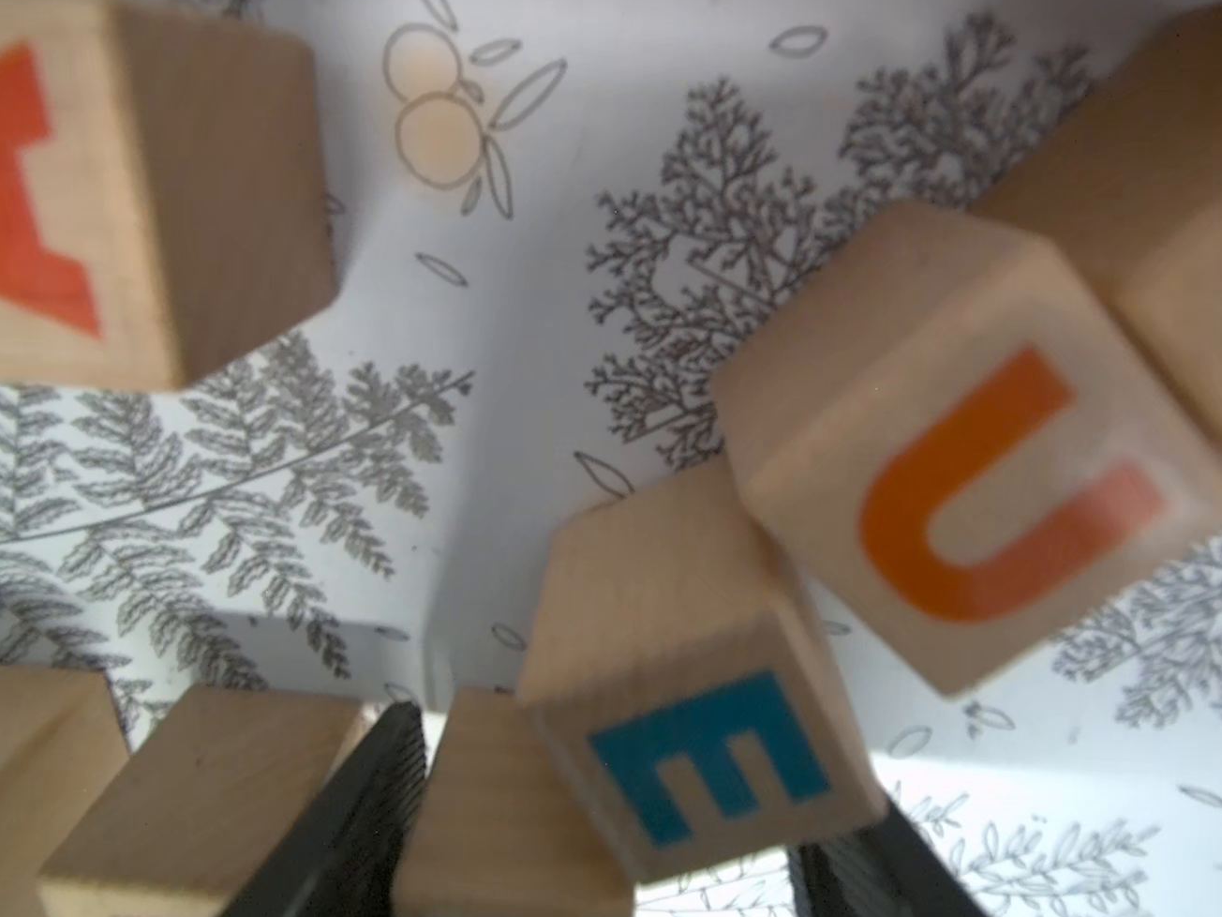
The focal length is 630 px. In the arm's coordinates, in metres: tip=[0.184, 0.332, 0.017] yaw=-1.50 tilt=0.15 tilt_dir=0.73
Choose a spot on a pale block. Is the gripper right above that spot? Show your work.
Pale block: at (679, 694)
Where the gripper would land: (595, 735)
Error right in the picture: about 0.010 m
Error up in the picture: about 0.031 m
Picture right, in the arm's axes = (cos(yaw), sin(yaw)) = (cos(-1.50), sin(-1.50)) = (0.071, -0.997)
Picture up, in the arm's axes = (-sin(yaw), cos(yaw)) = (0.997, 0.071)
Move = error right * picture right + error up * picture up = 0.010 * (0.071, -0.997) + 0.031 * (0.997, 0.071) = (0.032, -0.008) m
Goal = tip + move = (0.184, 0.332) + (0.032, -0.008) = (0.216, 0.324) m
Length of the move = sqrt(0.032^2 + (-0.008)^2) = 0.033 m
Lined up (within 0.02 m)? 0.033 >= 0.02, so no
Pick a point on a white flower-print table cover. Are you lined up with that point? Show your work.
White flower-print table cover: at (705, 81)
Where the gripper would land: (595, 735)
Error right in the picture: about 0.011 m
Error up in the picture: about 0.085 m
Picture right, in the arm's axes = (cos(yaw), sin(yaw)) = (cos(-1.50), sin(-1.50)) = (0.071, -0.997)
Picture up, in the arm's axes = (-sin(yaw), cos(yaw)) = (0.997, 0.071)
Move = error right * picture right + error up * picture up = 0.011 * (0.071, -0.997) + 0.085 * (0.997, 0.071) = (0.086, -0.005) m
Goal = tip + move = (0.184, 0.332) + (0.086, -0.005) = (0.270, 0.327) m
Length of the move = sqrt(0.086^2 + (-0.005)^2) = 0.086 m
Lined up (within 0.02 m)? 0.086 >= 0.02, so no
